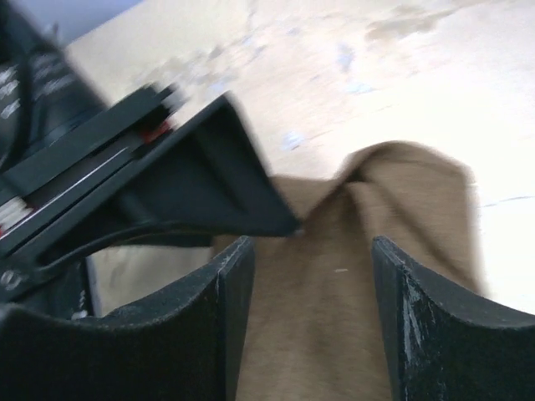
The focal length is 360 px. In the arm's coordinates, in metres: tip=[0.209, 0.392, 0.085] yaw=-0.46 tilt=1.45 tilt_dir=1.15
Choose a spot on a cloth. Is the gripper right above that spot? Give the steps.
Cloth: pixel (394, 196)
Going straight down, the gripper lands at: (349, 298)
Error right in the image ≈ 0.034 m
Error up in the image ≈ 0.054 m
Image right, in the arm's axes = (cos(yaw), sin(yaw)) = (cos(-0.46), sin(-0.46)) = (0.896, -0.444)
Image up, in the arm's axes = (-sin(yaw), cos(yaw)) = (0.444, 0.896)
Move = error right × image right + error up × image up = 0.034 × (0.896, -0.444) + 0.054 × (0.444, 0.896) = (0.054, 0.033) m
Goal = tip + move = (0.209, 0.392) + (0.054, 0.033) = (0.263, 0.425) m
Length of the move = √(0.054² + 0.033²) = 0.063 m
Lined up (within 0.02 m)? 0.063 ≥ 0.02, so no
